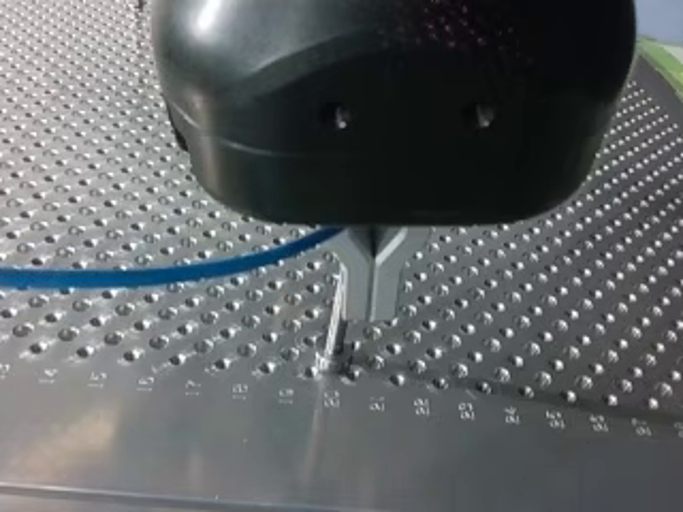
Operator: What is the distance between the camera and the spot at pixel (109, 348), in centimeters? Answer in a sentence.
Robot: The distance from the camera to the spot at pixel (109, 348) is 28.5 cm.
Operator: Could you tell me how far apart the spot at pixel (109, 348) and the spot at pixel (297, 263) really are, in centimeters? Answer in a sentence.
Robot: The direct distance between the spot at pixel (109, 348) and the spot at pixel (297, 263) works out to 11.1 cm.
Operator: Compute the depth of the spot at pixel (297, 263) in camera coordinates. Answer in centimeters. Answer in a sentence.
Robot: The spot at pixel (297, 263) appears at a camera distance of 35.4 cm.
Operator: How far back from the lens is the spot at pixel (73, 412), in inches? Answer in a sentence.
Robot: The spot at pixel (73, 412) is at a depth of 10.0 in.
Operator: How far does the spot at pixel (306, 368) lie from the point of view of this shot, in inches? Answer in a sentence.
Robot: Measured from the camera, the spot at pixel (306, 368) is 11.5 in away.
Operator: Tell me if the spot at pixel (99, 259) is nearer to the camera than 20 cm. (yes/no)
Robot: no
